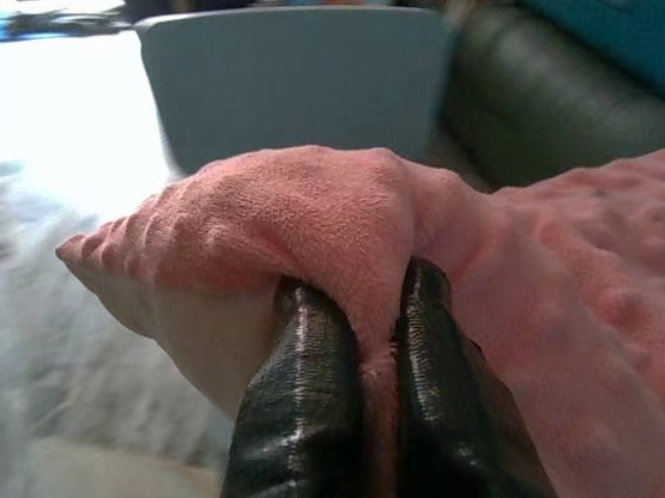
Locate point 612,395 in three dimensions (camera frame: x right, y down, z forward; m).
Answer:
(0.058, 0.030, 0.099)

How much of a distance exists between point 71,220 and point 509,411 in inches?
55.89

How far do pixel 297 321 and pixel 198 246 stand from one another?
3.8 cm

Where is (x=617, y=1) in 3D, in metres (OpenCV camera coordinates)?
(0.529, -0.459, 0.919)

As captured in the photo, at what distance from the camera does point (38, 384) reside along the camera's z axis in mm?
950

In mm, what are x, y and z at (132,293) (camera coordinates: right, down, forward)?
(-62, 14, 148)

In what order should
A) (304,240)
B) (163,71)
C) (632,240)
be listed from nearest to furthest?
(304,240), (632,240), (163,71)

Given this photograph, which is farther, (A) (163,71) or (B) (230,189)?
(A) (163,71)

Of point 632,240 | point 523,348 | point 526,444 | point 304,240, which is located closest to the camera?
point 526,444

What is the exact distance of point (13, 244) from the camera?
47.96 inches

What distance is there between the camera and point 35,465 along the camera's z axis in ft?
2.809

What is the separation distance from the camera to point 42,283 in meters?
1.131

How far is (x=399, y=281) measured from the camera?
7.8 cm

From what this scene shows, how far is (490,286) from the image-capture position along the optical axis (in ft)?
0.361

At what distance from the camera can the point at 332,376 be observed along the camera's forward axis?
63 mm

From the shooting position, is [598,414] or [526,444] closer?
[526,444]

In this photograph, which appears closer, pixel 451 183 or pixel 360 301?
pixel 360 301

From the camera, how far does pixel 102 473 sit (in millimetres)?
849

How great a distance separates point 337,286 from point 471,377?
0.93 inches

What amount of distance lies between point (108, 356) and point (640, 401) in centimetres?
106.1

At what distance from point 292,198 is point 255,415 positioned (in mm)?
44

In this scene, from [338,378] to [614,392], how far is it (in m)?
0.070

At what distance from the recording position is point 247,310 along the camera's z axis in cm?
9.9
